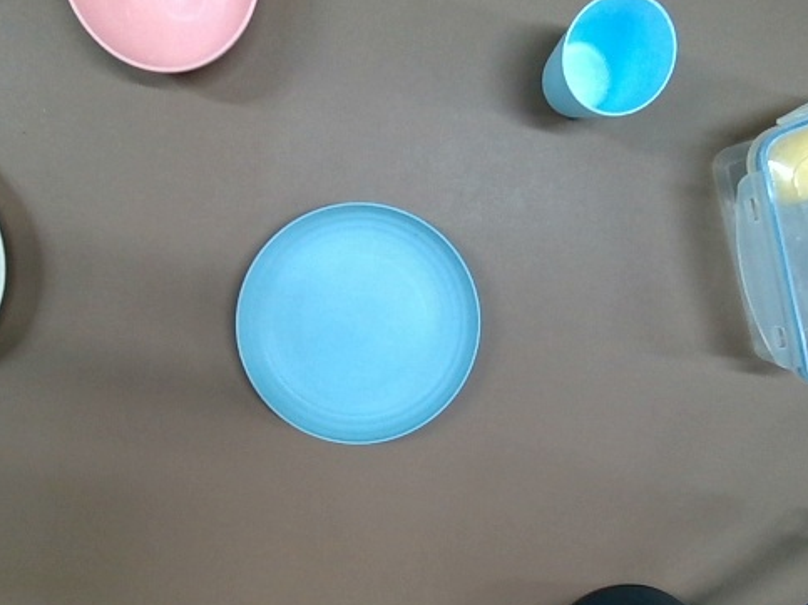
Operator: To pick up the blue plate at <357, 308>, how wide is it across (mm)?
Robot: 202
